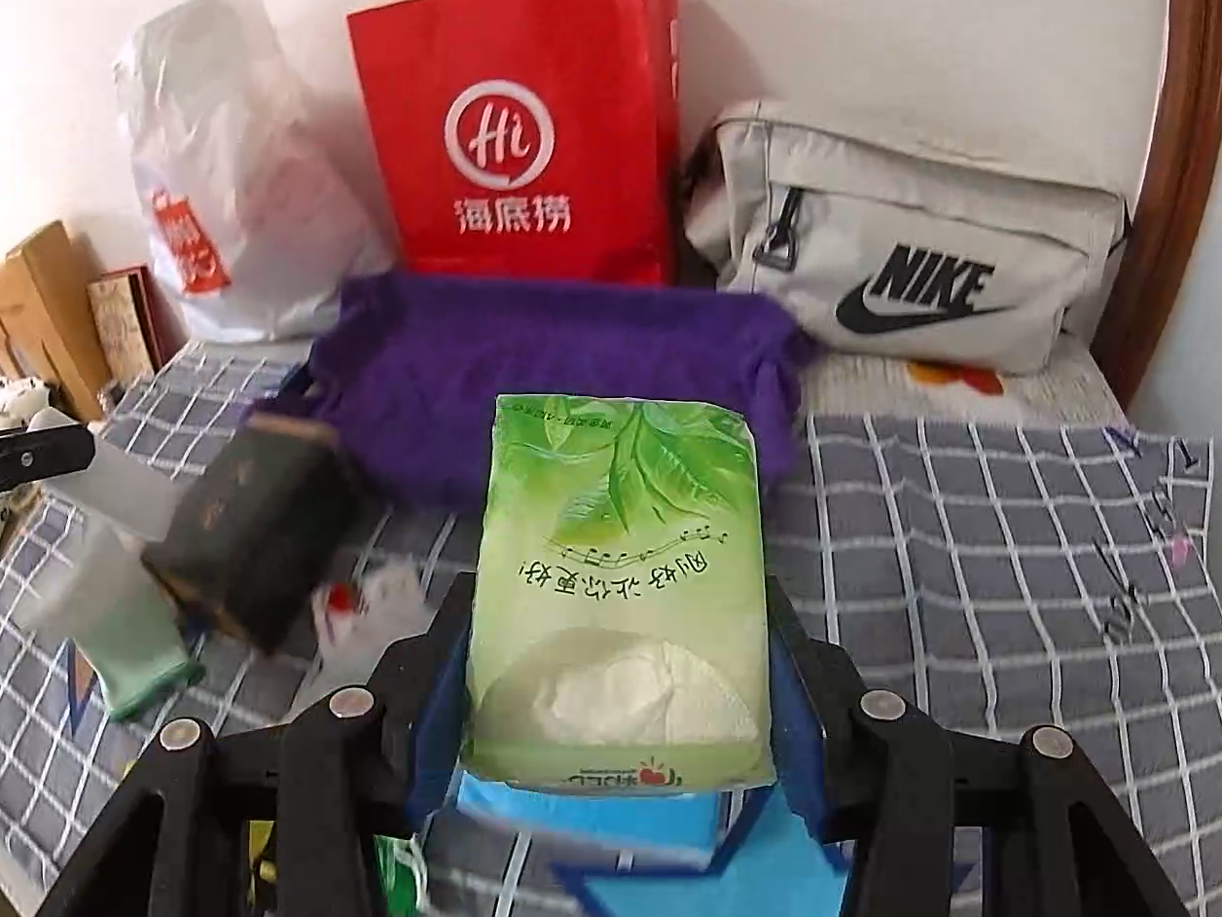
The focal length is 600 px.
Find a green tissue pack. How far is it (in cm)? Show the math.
Pixel: (618, 627)
Edges: (475, 592), (764, 599)
Apparent size = sqrt((764 - 475)**2 + (599 - 592)**2) = 289 px
Real size ~ 4.8 cm
Depth = focal length * real size / apparent size = 600 * 4.8 / 289 = 10.0 cm
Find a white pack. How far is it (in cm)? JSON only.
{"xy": [899, 240], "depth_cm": 36.8}
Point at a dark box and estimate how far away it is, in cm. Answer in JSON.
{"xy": [256, 531], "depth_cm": 25.8}
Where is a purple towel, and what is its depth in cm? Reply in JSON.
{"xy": [408, 377], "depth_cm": 43.1}
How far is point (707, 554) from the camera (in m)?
0.100
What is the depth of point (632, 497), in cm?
10.5
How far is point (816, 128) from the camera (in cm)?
35.7
